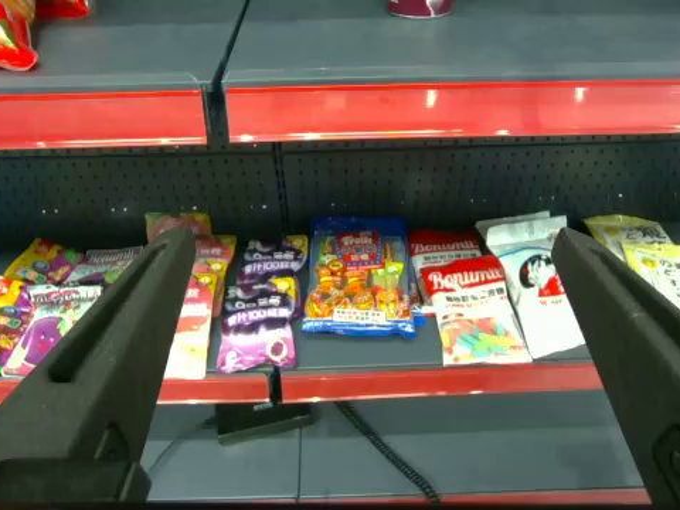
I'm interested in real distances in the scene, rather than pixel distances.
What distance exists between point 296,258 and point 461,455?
54.7 centimetres

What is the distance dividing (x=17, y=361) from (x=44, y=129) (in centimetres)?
44.0

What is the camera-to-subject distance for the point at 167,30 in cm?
43.4

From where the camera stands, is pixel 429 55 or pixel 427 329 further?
pixel 427 329

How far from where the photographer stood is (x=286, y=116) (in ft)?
1.145

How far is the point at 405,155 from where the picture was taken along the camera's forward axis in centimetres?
72.8

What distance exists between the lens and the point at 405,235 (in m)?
0.785

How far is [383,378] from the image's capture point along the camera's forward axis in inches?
24.77

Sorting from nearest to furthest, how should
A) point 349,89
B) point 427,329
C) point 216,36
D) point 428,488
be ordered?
1. point 349,89
2. point 216,36
3. point 427,329
4. point 428,488

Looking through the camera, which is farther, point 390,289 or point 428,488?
point 428,488

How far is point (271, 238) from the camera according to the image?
808 mm

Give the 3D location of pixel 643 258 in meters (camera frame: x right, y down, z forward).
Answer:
(0.489, 0.006, 0.734)

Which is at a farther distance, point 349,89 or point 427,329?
point 427,329

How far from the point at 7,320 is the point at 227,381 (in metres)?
0.369

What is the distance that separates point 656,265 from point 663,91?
1.582ft

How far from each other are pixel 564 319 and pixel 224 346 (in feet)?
1.594

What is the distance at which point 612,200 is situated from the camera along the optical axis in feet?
2.645

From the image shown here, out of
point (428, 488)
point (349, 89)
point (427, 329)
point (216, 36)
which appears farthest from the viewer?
point (428, 488)

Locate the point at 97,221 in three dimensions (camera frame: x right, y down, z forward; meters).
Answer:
(-0.423, -0.058, 0.801)

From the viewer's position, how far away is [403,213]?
0.804m

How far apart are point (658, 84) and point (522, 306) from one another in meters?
0.387

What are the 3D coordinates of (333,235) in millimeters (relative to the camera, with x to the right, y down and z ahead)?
(-10, -31, 762)

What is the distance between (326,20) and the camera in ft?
1.458
